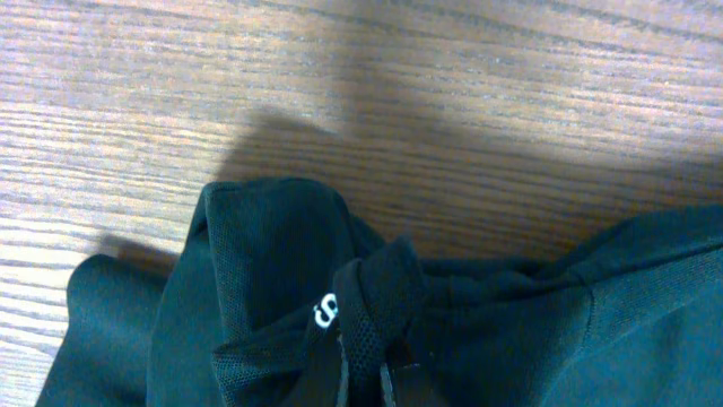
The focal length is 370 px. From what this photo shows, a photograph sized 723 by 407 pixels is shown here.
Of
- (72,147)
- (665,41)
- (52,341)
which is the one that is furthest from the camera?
(52,341)

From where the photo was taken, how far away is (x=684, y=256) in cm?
16.5

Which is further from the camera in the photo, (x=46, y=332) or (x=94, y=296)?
(x=46, y=332)

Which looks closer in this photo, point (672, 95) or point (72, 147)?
point (672, 95)

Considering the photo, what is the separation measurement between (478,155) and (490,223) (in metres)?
0.035

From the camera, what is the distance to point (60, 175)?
0.194 metres

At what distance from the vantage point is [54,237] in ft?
0.657

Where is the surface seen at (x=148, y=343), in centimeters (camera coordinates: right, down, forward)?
(-10.9, 7.1, 18.4)

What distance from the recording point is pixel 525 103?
0.174m

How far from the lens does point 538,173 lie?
0.586 feet

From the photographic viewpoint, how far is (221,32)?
0.581 ft

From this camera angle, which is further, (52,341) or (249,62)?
(52,341)

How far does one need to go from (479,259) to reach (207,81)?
16.3 centimetres

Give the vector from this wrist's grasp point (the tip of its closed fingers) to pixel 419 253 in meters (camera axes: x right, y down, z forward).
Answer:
(0.029, -0.008, 0.093)

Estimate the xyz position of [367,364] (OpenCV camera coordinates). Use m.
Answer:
(0.001, 0.033, 0.075)

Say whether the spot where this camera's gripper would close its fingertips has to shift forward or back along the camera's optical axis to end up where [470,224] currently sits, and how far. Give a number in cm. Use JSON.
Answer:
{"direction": "forward", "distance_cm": 9.0}

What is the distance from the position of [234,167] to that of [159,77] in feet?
0.190

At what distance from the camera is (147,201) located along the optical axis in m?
0.194

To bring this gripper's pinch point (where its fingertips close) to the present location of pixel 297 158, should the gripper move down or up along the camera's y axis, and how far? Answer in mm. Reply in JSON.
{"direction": "up", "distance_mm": 56}

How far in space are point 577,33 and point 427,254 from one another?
12.5 centimetres

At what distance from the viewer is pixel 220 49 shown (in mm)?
178

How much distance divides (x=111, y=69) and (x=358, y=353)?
7.60 inches

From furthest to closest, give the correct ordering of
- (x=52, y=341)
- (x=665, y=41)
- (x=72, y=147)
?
(x=52, y=341), (x=72, y=147), (x=665, y=41)

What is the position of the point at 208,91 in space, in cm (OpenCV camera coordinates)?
(-7.8, -5.6, 18.2)

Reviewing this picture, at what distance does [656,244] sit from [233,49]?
0.220 meters

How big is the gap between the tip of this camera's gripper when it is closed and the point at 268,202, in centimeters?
8.1

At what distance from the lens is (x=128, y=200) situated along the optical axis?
0.194 metres
